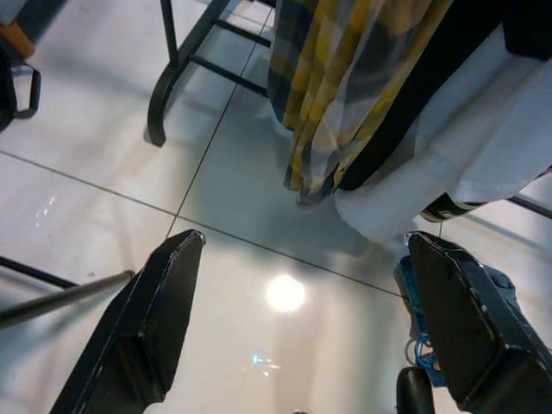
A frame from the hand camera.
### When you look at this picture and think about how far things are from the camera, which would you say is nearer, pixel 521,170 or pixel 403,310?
pixel 521,170

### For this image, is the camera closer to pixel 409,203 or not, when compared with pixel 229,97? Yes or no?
yes

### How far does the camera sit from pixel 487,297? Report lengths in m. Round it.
about 0.07 metres

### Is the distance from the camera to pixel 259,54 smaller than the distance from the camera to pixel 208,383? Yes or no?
no

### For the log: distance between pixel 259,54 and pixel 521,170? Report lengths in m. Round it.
about 0.72 metres

